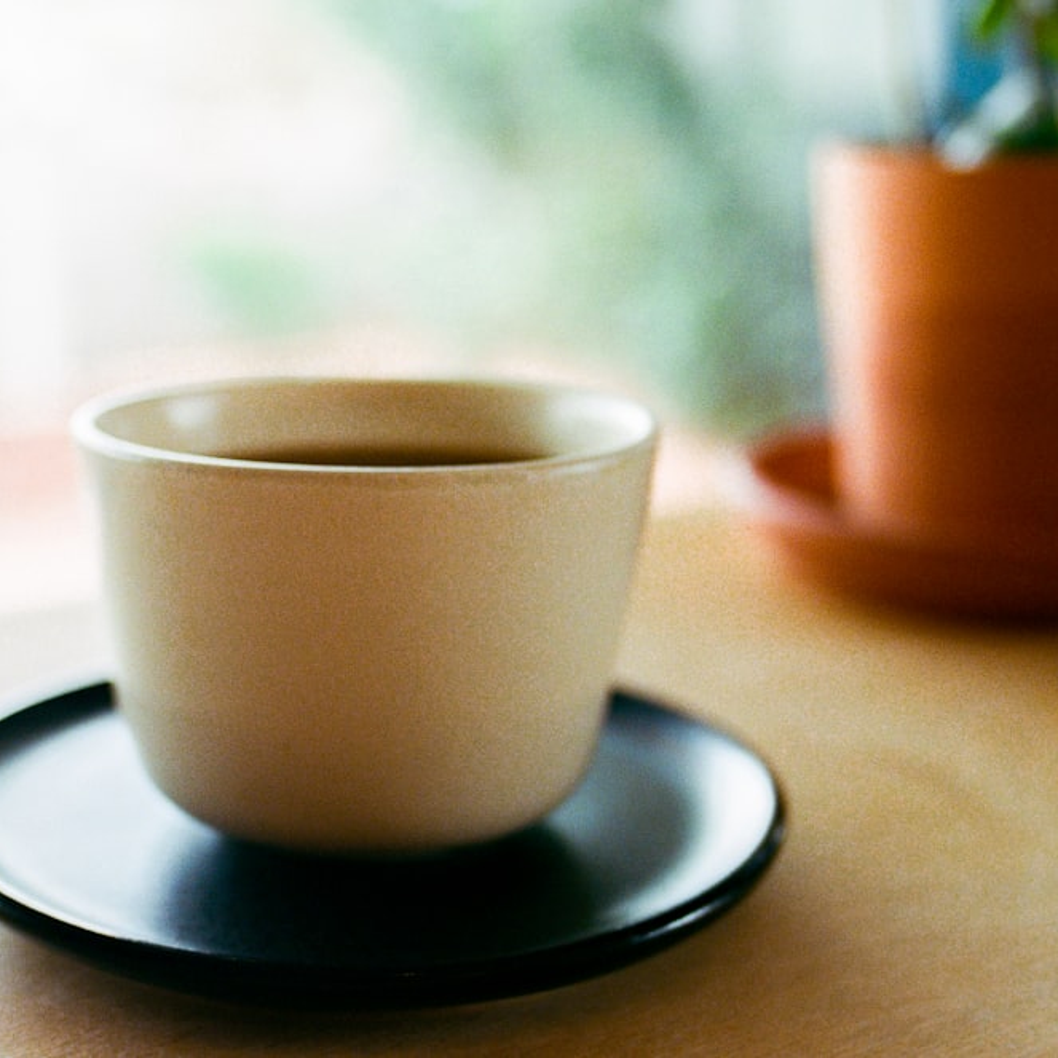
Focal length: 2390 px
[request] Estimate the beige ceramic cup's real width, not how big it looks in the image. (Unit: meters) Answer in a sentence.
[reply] I'd estimate 0.080 m.
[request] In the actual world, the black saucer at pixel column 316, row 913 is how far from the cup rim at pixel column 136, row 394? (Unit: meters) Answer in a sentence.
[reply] I get 0.095 m.
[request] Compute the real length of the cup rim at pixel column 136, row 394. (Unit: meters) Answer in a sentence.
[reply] My estimate is 0.095 m.
